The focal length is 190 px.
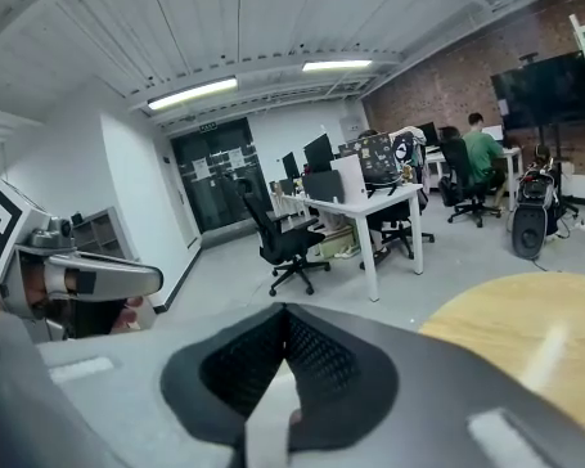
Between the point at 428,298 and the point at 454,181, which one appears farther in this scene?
the point at 454,181

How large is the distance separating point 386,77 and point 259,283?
4.665 m

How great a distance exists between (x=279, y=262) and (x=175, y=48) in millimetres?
2645

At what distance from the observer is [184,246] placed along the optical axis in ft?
10.357

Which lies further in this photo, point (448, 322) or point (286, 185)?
point (286, 185)

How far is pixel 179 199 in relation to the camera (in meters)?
3.518

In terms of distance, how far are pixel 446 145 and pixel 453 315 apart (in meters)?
2.309

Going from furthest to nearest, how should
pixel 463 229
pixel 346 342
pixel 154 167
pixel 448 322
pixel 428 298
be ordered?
1. pixel 154 167
2. pixel 463 229
3. pixel 428 298
4. pixel 448 322
5. pixel 346 342

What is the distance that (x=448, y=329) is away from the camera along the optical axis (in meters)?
0.325

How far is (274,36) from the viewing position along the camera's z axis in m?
1.721

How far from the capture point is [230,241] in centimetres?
414.8

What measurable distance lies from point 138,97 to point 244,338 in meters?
3.318

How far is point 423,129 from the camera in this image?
9.046 feet

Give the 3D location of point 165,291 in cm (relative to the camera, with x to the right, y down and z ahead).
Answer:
(-153.1, 73.4, 208.4)

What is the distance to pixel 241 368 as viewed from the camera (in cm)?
8.1

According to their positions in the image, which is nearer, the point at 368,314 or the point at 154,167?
the point at 368,314

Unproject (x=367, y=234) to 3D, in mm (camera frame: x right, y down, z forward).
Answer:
(498, 10, 1258)

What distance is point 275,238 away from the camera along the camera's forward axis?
5.388 feet

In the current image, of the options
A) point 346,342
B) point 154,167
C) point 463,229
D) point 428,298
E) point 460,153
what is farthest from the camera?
point 154,167

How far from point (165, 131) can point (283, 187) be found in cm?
281.9

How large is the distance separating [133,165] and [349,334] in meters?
2.933

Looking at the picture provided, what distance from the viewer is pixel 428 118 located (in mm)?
2833

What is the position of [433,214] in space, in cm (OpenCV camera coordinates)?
(206.7, -24.0, 248.5)
